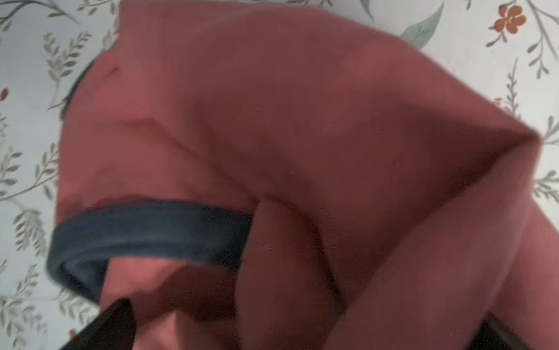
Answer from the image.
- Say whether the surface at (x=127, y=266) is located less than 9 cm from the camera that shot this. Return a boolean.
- False
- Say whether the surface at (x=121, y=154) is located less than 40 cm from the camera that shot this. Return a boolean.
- True
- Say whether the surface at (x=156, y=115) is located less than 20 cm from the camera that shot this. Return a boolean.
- True
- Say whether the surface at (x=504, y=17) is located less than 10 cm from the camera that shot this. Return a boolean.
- False
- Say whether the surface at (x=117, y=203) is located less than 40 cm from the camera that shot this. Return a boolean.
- True
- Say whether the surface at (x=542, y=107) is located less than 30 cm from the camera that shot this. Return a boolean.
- True
